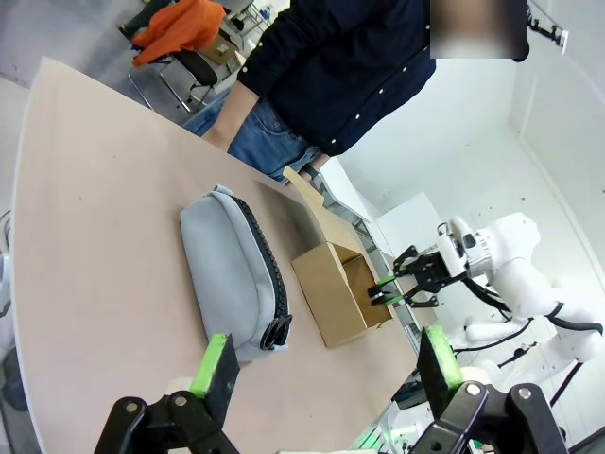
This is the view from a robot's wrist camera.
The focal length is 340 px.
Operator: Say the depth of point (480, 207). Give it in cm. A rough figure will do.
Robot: 332 cm
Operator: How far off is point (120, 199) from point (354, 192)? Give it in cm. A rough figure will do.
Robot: 158 cm
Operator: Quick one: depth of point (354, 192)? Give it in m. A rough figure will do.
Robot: 1.84 m
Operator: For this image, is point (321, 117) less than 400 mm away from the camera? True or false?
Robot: False
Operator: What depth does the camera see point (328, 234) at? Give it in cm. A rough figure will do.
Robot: 66 cm
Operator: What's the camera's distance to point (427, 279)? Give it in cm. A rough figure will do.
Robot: 64 cm
